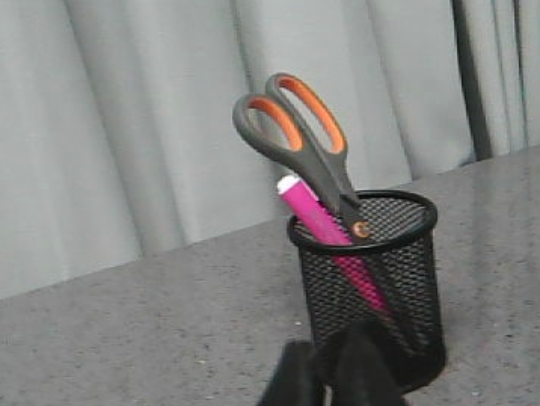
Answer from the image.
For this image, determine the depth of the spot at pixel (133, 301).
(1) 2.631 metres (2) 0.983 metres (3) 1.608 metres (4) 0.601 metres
(4) 0.601 metres
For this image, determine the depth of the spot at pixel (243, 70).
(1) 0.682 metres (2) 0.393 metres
(1) 0.682 metres
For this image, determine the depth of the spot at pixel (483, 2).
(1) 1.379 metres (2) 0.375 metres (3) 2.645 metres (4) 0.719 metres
(4) 0.719 metres
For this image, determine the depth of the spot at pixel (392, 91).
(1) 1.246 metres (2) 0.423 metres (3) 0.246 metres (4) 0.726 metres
(4) 0.726 metres
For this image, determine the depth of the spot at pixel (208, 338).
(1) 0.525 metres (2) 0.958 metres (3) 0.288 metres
(1) 0.525 metres
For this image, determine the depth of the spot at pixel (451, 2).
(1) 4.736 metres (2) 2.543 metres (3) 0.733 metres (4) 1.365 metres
(3) 0.733 metres
